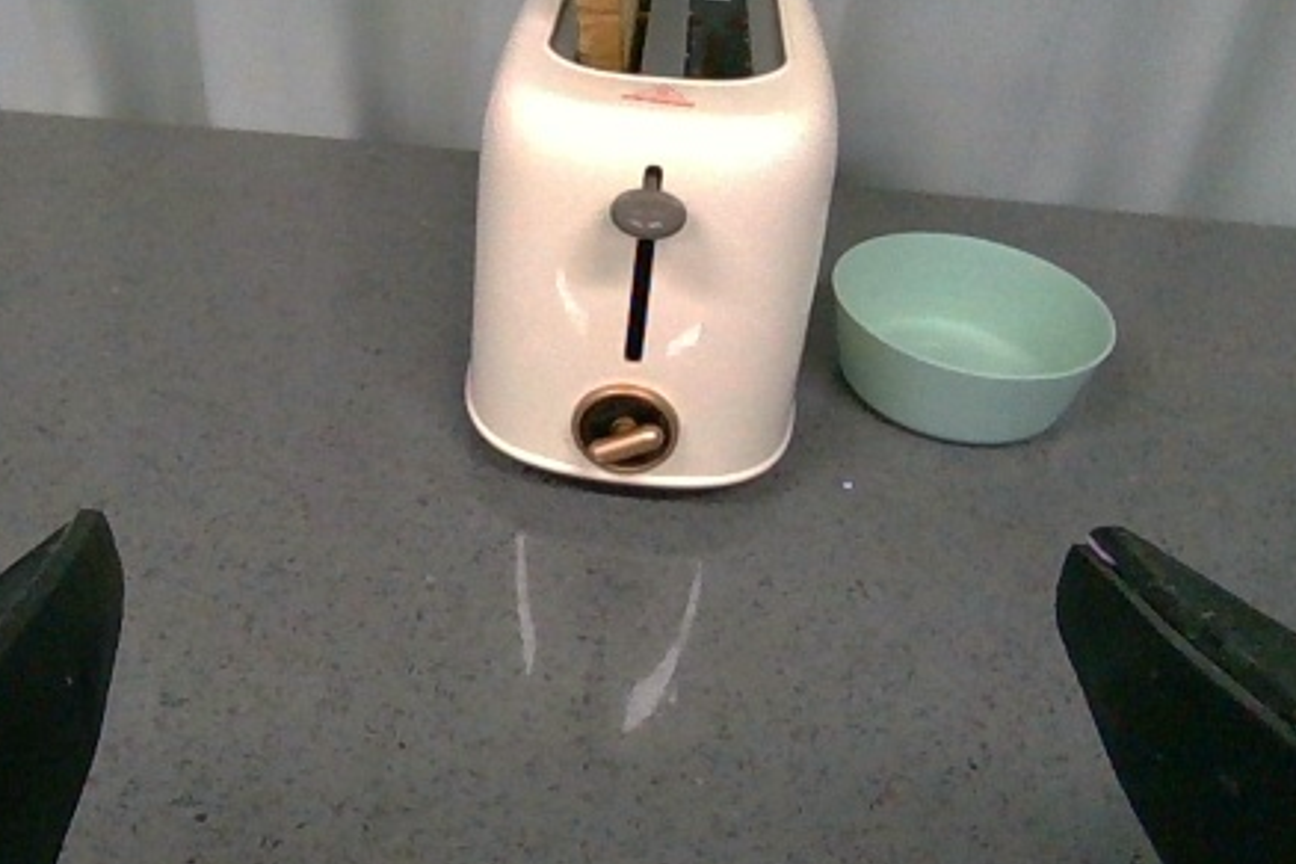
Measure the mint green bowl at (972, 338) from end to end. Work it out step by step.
Actual size ≈ 11.4 cm
Edge pixels: (838, 338), (1114, 338)
Size in the image = 1114 - 838 = 276 px
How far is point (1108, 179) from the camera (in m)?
0.695
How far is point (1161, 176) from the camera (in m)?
0.687
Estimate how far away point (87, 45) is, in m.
0.768
